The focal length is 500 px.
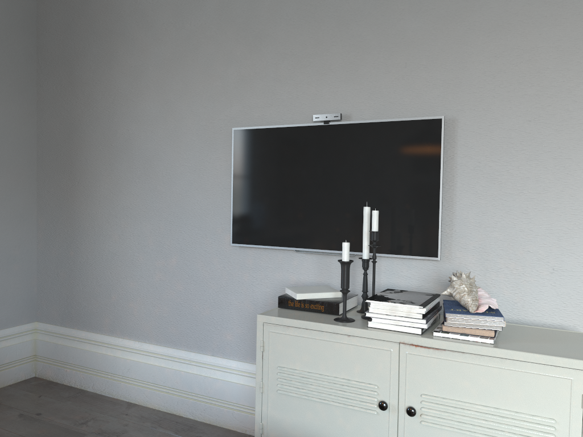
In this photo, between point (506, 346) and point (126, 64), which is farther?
point (126, 64)

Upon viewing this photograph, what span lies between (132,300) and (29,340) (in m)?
0.90

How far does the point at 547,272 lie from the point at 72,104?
9.32 ft

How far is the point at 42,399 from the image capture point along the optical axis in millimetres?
2991

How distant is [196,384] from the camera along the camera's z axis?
2.74m

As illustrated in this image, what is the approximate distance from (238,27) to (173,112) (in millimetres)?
588

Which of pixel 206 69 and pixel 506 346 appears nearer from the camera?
pixel 506 346

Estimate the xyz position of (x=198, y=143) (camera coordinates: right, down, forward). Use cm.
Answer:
(-50, -39, 275)

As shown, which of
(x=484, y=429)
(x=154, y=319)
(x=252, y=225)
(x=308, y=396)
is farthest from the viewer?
(x=154, y=319)

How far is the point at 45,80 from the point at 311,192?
208cm

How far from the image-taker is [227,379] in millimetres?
2660

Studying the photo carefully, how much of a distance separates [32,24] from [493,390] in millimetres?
3410

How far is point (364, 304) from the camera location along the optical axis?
207cm

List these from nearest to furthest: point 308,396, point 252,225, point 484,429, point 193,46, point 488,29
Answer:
1. point 484,429
2. point 308,396
3. point 488,29
4. point 252,225
5. point 193,46

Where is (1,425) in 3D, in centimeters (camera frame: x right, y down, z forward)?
(-151, 110, 264)

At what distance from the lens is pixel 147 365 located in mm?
2897

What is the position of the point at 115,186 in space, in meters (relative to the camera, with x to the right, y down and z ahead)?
(-1.06, -0.17, 3.04)

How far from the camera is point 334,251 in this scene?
2352 millimetres

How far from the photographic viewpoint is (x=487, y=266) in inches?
82.1

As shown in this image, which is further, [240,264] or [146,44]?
[146,44]

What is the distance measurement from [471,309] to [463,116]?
85 centimetres

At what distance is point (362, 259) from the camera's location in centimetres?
207

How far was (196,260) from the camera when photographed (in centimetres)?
277
